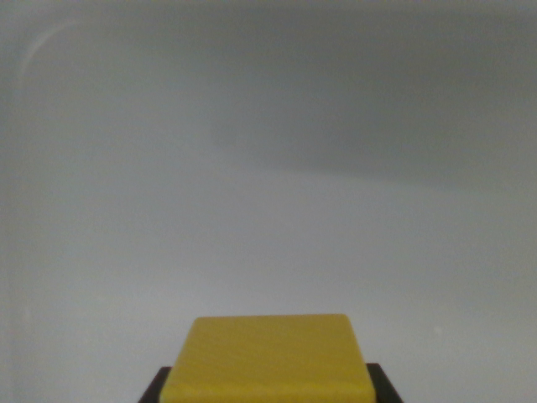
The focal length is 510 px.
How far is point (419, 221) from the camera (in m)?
0.29
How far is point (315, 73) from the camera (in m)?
0.27
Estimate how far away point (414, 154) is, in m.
0.28
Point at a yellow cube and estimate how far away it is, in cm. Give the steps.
Pixel: (297, 358)
Edges: (177, 358), (362, 358)
Size in the image = 362 − 177 = 185 px
Actual size ≈ 4.3 cm
Depth = focal length × actual size ÷ size in the image = 510 × 4.3 ÷ 185 = 11.9 cm
